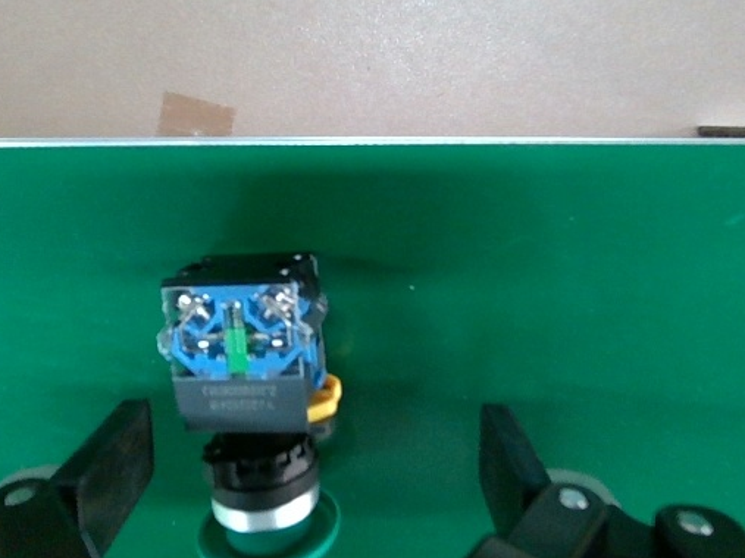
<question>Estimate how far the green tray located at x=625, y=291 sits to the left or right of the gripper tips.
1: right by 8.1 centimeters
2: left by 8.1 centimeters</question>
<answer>1</answer>
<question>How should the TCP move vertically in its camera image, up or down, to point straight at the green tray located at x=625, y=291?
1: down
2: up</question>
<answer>2</answer>
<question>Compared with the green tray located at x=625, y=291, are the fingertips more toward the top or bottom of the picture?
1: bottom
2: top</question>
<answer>1</answer>
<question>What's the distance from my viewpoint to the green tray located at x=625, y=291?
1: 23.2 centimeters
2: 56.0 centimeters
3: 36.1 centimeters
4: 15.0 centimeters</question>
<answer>4</answer>
